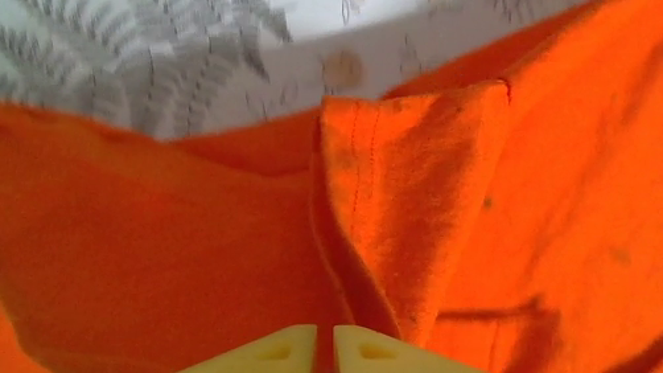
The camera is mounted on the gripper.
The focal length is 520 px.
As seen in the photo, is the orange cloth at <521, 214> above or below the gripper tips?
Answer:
above
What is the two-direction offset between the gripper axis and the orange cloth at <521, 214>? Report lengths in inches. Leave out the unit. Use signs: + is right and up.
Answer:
(3.6, -2.2)
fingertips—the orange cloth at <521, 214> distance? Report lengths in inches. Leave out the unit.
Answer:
6.7
